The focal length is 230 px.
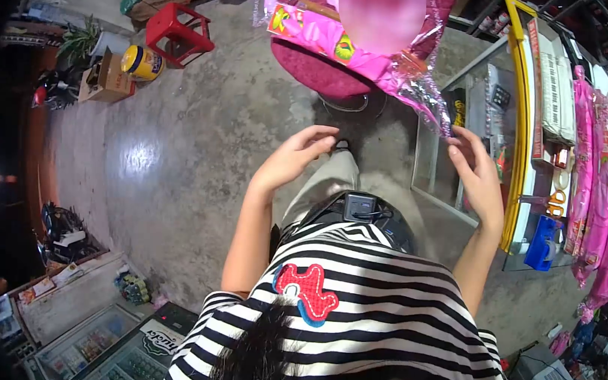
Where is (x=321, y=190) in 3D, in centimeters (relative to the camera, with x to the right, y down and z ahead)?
(4.4, 0.1, 58.1)

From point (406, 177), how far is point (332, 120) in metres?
0.56

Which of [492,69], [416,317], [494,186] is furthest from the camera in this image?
[492,69]

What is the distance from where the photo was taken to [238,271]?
0.33 meters

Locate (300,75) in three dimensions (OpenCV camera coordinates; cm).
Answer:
(-1.4, -29.4, 54.2)

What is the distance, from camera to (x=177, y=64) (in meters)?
1.47

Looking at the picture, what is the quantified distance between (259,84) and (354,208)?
130.0 centimetres

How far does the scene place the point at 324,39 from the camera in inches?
17.54

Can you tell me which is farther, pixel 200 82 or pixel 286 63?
pixel 200 82

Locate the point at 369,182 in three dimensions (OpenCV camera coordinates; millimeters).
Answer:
(375, -46, 1296)

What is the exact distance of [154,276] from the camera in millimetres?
1964

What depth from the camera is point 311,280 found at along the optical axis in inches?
7.82

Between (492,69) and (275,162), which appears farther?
(492,69)

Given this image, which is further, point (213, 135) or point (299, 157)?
point (213, 135)

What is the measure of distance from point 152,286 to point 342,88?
2764 mm

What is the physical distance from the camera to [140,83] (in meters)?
1.64

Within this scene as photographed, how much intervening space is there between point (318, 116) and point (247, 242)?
1.14 m

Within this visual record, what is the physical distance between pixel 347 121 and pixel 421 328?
123.6 centimetres

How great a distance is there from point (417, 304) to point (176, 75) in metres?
2.05

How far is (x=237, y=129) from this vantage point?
4.883 feet

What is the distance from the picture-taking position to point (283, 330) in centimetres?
16.2

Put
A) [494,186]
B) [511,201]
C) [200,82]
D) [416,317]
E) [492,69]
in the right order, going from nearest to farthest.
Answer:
[416,317] < [494,186] < [511,201] < [492,69] < [200,82]

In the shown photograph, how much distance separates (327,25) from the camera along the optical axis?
1.407 feet
